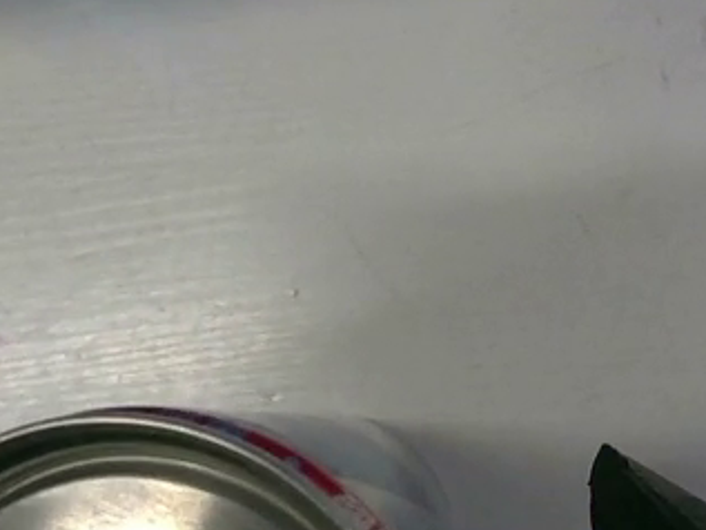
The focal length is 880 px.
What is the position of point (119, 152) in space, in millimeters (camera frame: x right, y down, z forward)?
(-55, -26, 212)

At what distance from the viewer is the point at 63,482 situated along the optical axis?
0.214 ft

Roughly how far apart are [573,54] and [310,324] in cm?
8.5

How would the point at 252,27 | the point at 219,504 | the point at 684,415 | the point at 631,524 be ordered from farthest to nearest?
the point at 252,27 → the point at 684,415 → the point at 631,524 → the point at 219,504

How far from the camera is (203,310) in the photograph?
0.203 m

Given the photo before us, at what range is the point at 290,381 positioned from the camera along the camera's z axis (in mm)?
198

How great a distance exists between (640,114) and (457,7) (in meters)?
0.048

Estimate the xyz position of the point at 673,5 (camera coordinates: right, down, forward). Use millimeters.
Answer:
(72, -58, 203)

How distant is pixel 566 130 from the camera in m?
0.201

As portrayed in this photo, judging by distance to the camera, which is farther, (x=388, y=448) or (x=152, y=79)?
(x=152, y=79)

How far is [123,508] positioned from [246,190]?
14.7 centimetres

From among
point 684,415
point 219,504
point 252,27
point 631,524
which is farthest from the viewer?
point 252,27

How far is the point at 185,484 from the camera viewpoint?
2.50 inches

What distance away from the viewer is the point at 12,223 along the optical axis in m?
0.212

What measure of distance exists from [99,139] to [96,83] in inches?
0.54

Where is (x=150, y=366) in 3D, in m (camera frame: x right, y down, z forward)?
(-0.047, 0.024, 0.202)

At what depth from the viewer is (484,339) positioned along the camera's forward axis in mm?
195

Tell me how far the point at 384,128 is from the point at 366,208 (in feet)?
0.062

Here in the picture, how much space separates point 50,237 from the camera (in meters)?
0.210

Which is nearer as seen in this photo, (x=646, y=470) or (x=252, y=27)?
(x=646, y=470)

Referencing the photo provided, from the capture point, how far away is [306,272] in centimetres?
20.2

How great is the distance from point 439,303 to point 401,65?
0.056 m
